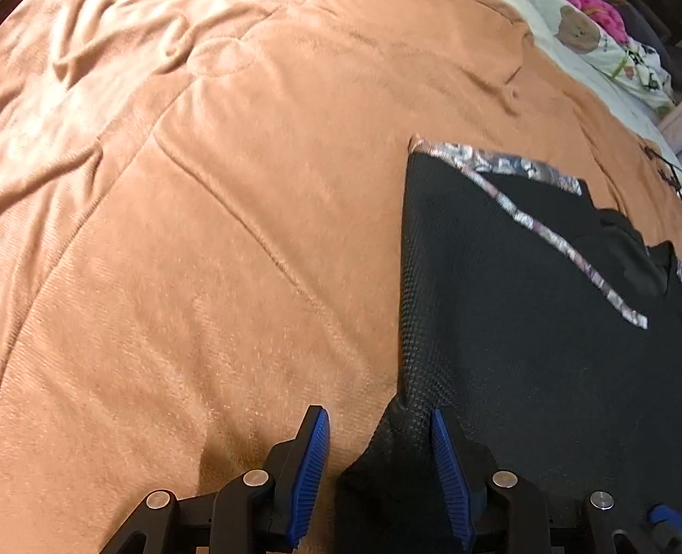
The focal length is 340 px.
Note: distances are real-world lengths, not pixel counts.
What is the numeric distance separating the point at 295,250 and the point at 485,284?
0.094 meters

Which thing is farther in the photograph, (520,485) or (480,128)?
(480,128)

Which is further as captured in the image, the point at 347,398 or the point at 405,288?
the point at 405,288

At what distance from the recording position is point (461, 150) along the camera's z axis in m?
0.204

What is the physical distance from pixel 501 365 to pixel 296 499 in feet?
0.377

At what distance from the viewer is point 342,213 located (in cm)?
16.7

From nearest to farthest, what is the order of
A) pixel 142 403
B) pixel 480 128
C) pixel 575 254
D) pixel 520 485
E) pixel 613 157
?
1. pixel 520 485
2. pixel 142 403
3. pixel 575 254
4. pixel 480 128
5. pixel 613 157

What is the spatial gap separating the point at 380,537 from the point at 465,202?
6.82 inches

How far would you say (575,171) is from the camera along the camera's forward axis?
251 mm

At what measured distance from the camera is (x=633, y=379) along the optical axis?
161mm

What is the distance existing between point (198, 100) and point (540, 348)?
0.821 ft

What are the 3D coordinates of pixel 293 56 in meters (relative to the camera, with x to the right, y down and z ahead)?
(-0.040, -0.169, 0.213)

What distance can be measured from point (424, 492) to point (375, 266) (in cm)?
10.2

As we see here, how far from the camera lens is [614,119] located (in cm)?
40.8

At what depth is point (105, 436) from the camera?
0.307ft

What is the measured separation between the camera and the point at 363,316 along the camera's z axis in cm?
14.4

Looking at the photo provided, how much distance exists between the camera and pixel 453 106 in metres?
0.230

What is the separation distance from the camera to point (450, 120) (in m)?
0.225

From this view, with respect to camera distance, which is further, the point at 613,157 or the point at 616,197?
the point at 613,157

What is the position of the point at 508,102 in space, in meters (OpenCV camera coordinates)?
(0.141, -0.163, 0.243)

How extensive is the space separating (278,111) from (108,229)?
0.119 m

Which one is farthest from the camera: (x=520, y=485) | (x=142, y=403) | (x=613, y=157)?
(x=613, y=157)

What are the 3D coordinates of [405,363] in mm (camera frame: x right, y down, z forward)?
(26, 35, 132)
